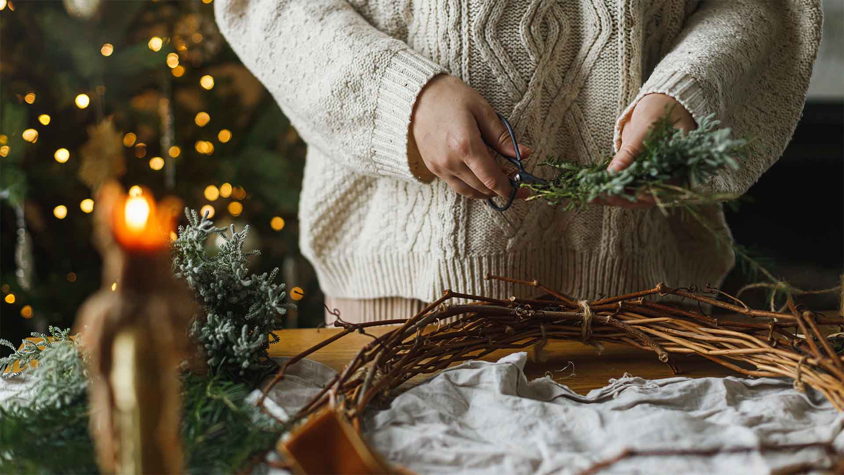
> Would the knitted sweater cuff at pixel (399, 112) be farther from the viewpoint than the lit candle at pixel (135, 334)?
yes
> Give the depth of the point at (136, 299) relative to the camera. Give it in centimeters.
~63.4 cm
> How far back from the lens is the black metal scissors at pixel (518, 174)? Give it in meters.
~0.958 m
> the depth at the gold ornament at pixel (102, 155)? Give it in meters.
~1.751 m
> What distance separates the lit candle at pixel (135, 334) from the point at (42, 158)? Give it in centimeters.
~132.4 cm
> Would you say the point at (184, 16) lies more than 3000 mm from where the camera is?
no
